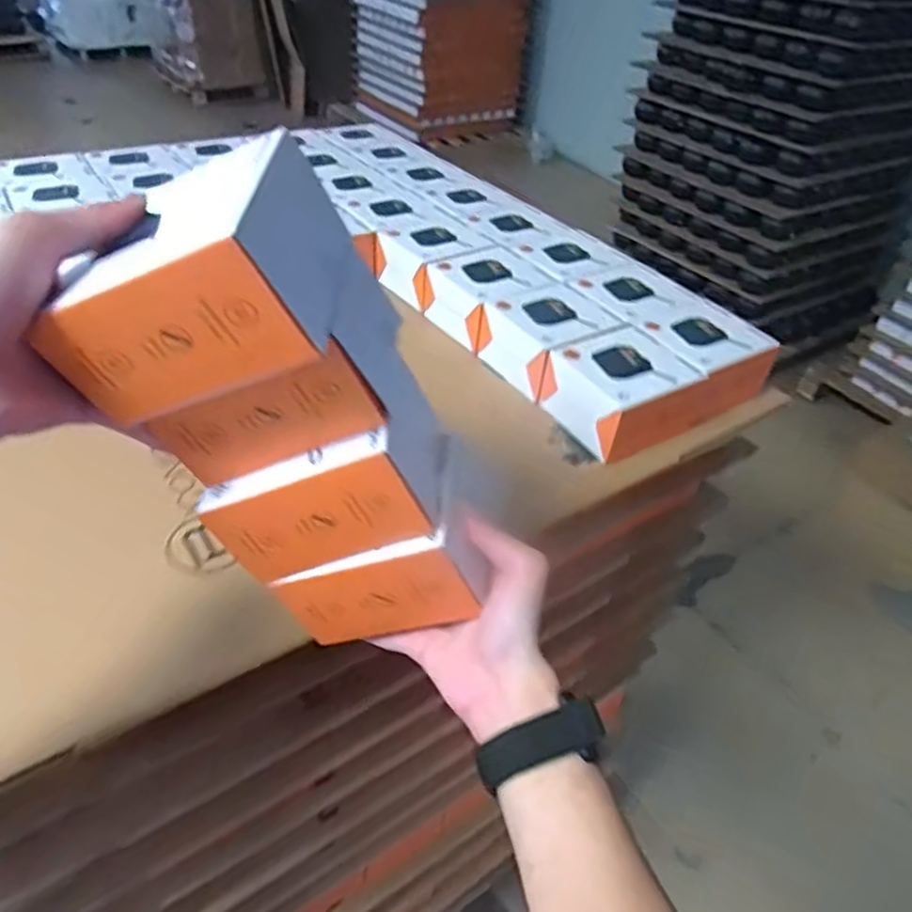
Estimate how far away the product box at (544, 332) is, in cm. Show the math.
Edge pixels: (493, 371), (577, 293)
True size ≈ 11.7 cm
Apparent size = √((577 - 493)² + (371 - 293)²) = 115 px
Focal length ≈ 690 px
Depth = focal length · true size / apparent size = 690 · 11.7 / 115 = 70.2 cm
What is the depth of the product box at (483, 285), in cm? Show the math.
Edge pixels: (435, 325), (514, 253)
True size ≈ 11.8 cm
Apparent size = √((514 - 435)² + (325 - 253)²) = 107 px
Depth = focal length · true size / apparent size = 690 · 11.8 / 107 = 76.1 cm
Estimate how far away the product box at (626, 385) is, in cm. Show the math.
Edge pixels: (548, 361), (646, 446)
True size ≈ 12.0 cm
Apparent size = √((646 - 548)² + (446 - 361)²) = 130 px
Depth = focal length · true size / apparent size = 690 · 12.0 / 130 = 63.7 cm
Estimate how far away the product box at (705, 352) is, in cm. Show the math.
Edge pixels: (685, 297), (741, 402)
True size ≈ 11.9 cm
Apparent size = √((741 - 685)² + (402 - 297)²) = 119 px
Depth = focal length · true size / apparent size = 690 · 11.9 / 119 = 69.0 cm
